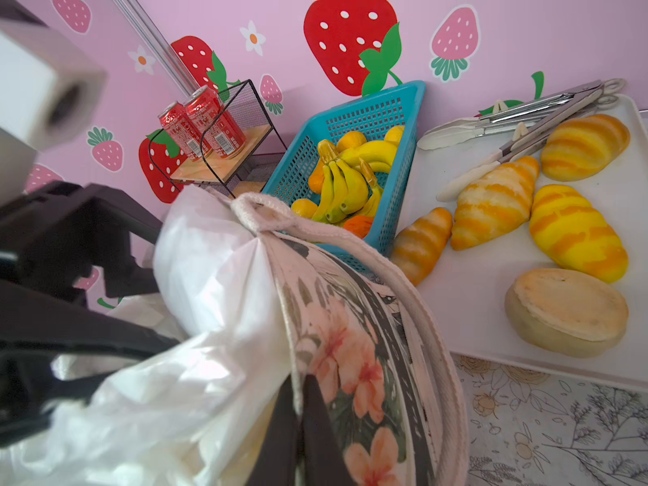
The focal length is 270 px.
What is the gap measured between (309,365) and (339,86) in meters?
0.60

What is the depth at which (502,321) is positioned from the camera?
12.20 inches

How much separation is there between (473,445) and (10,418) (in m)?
0.33

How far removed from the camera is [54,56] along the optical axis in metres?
0.08

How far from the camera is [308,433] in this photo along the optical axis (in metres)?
0.07

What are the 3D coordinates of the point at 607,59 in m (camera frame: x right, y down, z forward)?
(0.365, -0.223, 0.383)

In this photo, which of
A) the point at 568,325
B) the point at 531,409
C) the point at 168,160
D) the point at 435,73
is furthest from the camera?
the point at 168,160

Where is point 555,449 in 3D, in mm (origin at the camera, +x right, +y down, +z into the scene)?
(187, 157, 244)

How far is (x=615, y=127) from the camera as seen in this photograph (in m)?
0.34

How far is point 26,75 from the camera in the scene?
0.08 meters

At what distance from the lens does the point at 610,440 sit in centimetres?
23.5

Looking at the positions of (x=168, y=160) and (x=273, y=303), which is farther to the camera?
(x=168, y=160)

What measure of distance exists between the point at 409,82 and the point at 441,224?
26.7 centimetres

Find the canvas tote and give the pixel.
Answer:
(358,337)

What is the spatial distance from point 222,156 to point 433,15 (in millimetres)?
411

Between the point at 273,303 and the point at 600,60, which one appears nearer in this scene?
the point at 273,303

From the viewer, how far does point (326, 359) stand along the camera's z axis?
9.4cm

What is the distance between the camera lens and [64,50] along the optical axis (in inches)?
3.42
